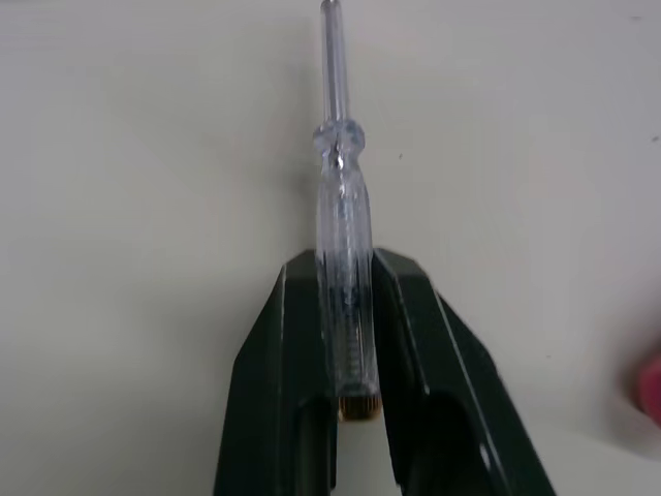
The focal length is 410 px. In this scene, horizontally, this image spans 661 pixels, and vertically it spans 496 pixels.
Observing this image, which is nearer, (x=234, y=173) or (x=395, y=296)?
(x=395, y=296)

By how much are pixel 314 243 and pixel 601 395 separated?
0.260ft

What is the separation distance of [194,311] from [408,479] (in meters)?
0.060

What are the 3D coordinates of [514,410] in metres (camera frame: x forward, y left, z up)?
(0.057, -0.026, -0.023)

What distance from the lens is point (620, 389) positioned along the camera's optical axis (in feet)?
0.321

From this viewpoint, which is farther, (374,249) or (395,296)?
(374,249)

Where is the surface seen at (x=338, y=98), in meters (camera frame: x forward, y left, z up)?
(0.104, -0.001, 0.038)

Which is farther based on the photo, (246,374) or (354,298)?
(354,298)

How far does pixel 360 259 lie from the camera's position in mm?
91

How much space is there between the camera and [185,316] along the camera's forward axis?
97 mm

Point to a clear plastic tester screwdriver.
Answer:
(341, 207)

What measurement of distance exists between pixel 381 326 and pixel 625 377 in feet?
0.228

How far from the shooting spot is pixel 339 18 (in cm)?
10.9

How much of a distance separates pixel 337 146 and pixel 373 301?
0.039 m

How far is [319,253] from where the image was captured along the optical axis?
0.304 ft

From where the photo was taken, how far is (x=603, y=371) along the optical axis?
0.324 ft

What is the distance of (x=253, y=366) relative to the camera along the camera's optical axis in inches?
2.44

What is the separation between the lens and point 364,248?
0.301 feet
